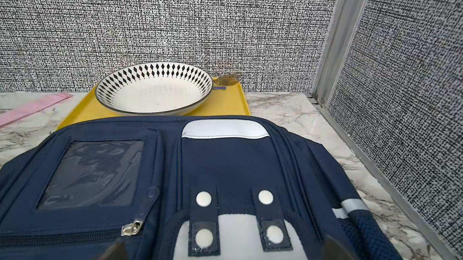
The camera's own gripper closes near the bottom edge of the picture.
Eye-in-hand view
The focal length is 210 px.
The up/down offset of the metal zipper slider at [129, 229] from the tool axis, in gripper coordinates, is 5 cm down.
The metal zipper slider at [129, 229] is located 11 cm from the end effector's fingertips.
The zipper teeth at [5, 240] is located 18 cm from the end effector's fingertips.
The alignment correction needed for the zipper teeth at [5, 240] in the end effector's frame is 17 cm left and 5 cm down.
